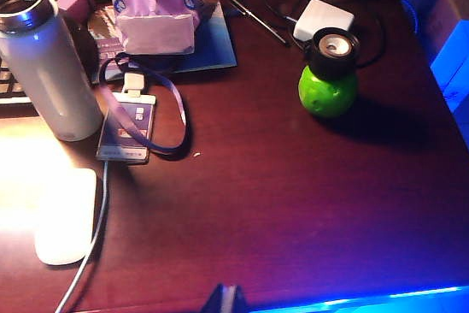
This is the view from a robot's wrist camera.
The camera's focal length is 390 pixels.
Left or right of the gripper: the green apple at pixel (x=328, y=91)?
Right.

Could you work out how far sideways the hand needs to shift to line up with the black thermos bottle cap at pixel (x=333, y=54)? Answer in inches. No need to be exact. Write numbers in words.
Right by three inches.

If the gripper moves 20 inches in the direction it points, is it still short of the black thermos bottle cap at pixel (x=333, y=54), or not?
No.

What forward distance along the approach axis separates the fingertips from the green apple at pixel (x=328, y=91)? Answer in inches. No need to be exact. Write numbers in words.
Sixteen inches.

